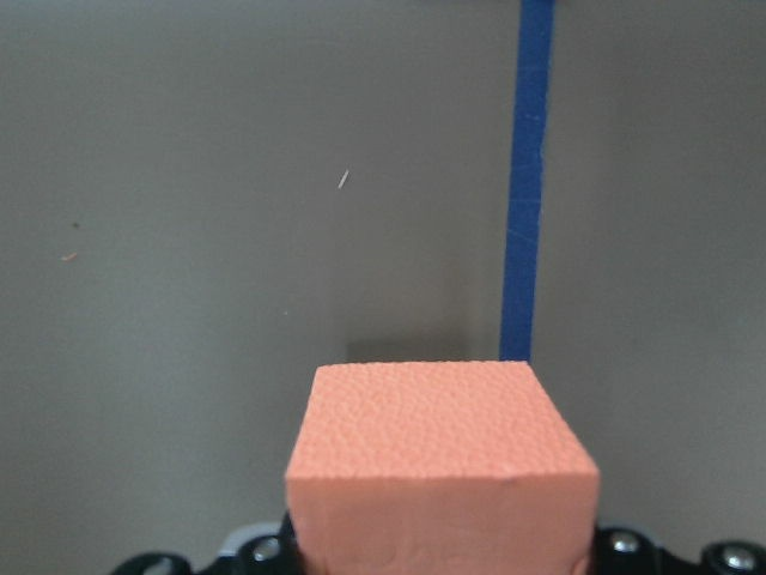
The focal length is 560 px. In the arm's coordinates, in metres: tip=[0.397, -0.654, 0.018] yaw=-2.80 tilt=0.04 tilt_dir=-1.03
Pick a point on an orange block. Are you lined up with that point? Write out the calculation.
Orange block: at (439, 467)
Where the gripper would land: (423, 463)
Offset right in the image ≈ 0.000 m
Offset up in the image ≈ 0.028 m
Image right, in the arm's axes = (cos(yaw), sin(yaw)) = (cos(-2.80), sin(-2.80)) = (-0.942, -0.335)
Image up, in the arm's axes = (-sin(yaw), cos(yaw)) = (0.335, -0.942)
Move = offset right × image right + offset up × image up = 0.000 × (-0.942, -0.335) + 0.028 × (0.335, -0.942) = (0.009, -0.026) m
Goal = tip + move = (0.397, -0.654) + (0.009, -0.026) = (0.406, -0.680) m
Length of the move = √(0.009² + (-0.026)²) = 0.028 m
Lined up (within 0.02 m)? 0.028 ≥ 0.02, so no
